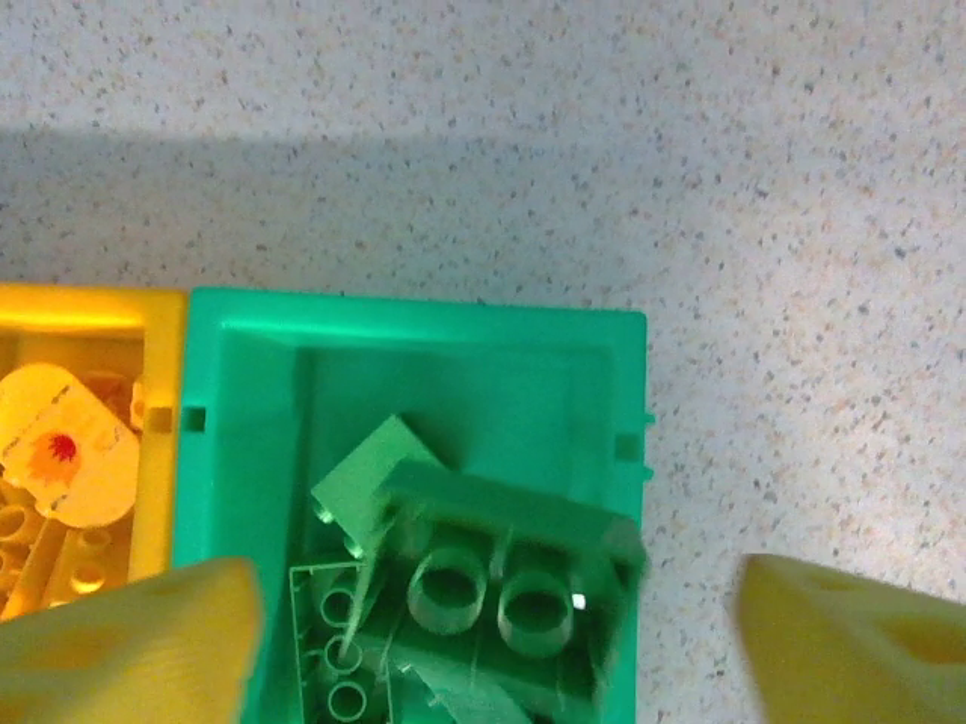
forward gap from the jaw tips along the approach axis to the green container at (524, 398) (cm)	12.8
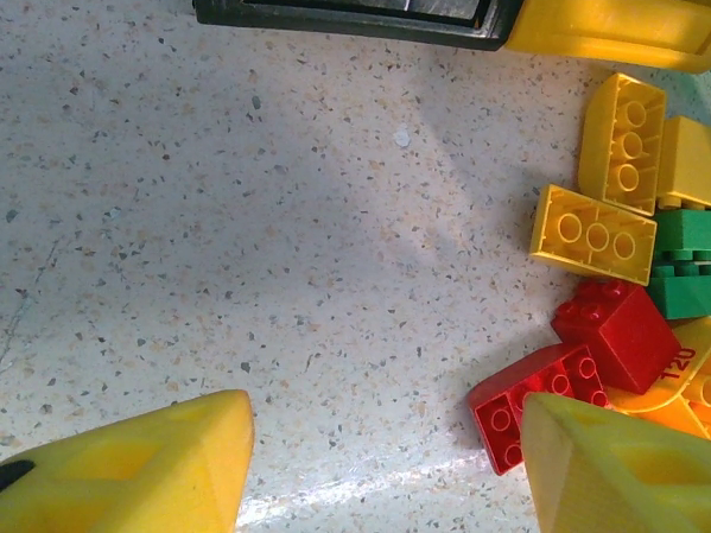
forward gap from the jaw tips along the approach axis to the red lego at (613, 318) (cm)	9.6
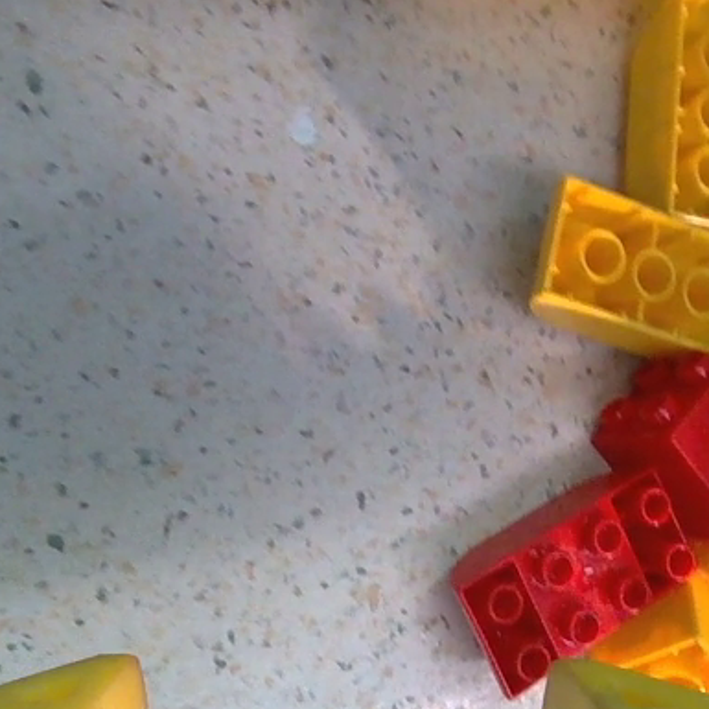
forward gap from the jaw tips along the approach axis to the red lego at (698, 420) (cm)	9.1
